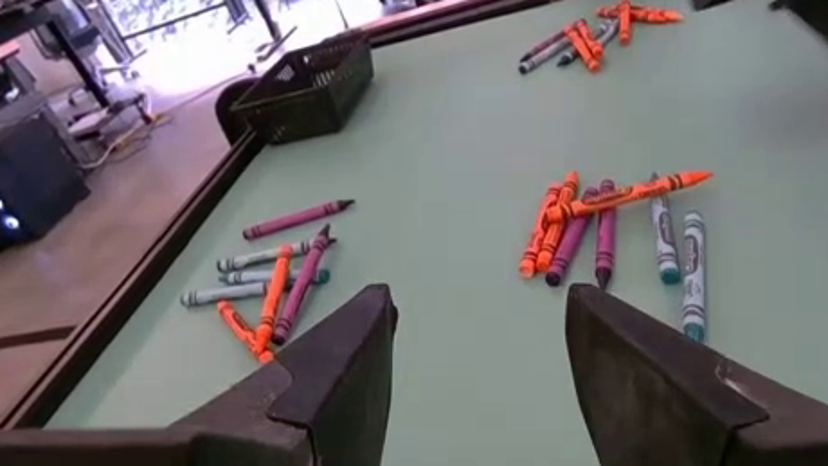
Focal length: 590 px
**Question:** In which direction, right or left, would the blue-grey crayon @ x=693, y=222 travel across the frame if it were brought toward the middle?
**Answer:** left

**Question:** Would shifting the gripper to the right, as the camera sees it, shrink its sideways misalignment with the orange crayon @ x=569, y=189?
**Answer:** yes

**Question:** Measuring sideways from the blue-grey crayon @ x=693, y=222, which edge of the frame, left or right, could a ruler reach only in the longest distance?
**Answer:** left

